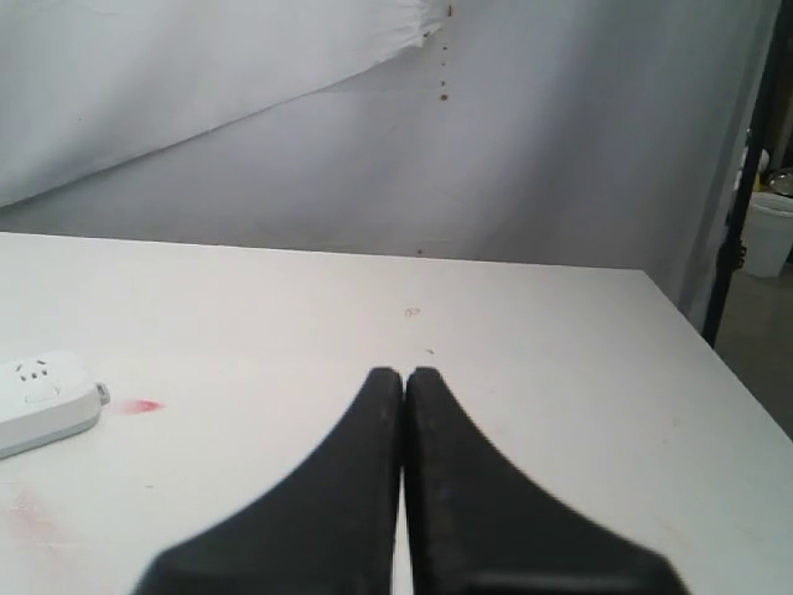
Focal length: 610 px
Find the distance between the power strip and the camera. In centimetres, please. No need to be exact. Reply in plain English.
I'd estimate 40 cm.
L/R offset to the power strip from the tips? In centimetres, please. No need to be exact. Reply in plain English.
Something like 22 cm left.
